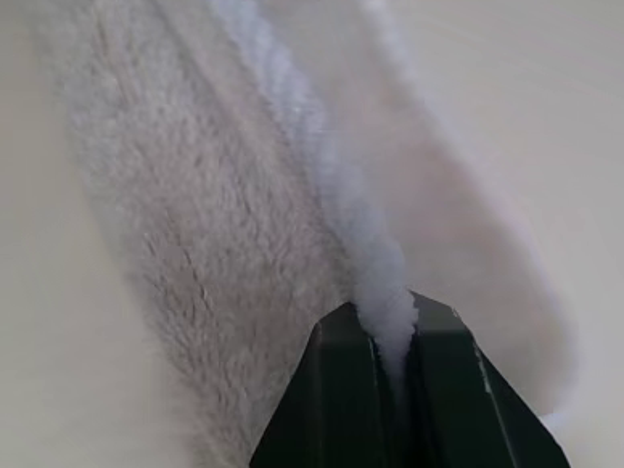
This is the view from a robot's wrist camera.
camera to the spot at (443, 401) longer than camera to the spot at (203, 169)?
no
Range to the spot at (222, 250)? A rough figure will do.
10 cm
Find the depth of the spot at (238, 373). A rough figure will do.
10 cm
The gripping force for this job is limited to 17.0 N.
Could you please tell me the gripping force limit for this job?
17.0 N
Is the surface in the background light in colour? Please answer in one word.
Yes
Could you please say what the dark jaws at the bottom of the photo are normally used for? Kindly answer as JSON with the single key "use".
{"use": "gripping and holding objects"}
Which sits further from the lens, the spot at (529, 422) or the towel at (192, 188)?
the towel at (192, 188)
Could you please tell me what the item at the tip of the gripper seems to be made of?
It seems to be made of a soft, fuzzy fabric.
